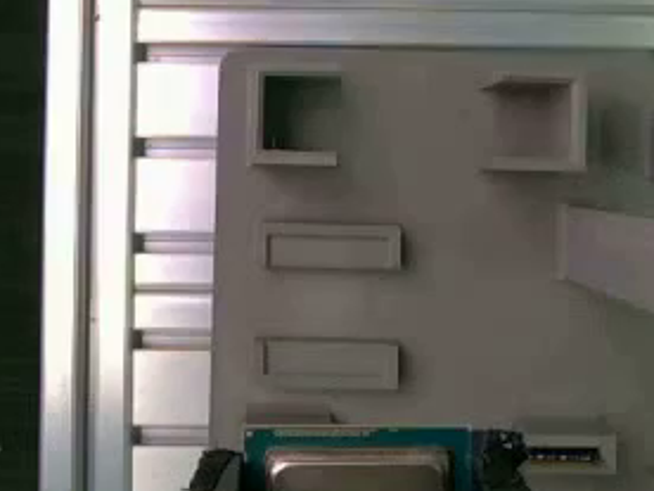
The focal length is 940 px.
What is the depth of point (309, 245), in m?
0.28
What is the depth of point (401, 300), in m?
0.28
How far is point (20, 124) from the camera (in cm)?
112.8
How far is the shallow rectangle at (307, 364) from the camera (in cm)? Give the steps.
Actual size: about 4.1 cm
Edge pixels: (259, 364), (396, 364)
Apparent size = 396 - 259 = 137 px
Distance = focal length * actual size / apparent size = 940 * 4.1 / 137 = 28.1 cm
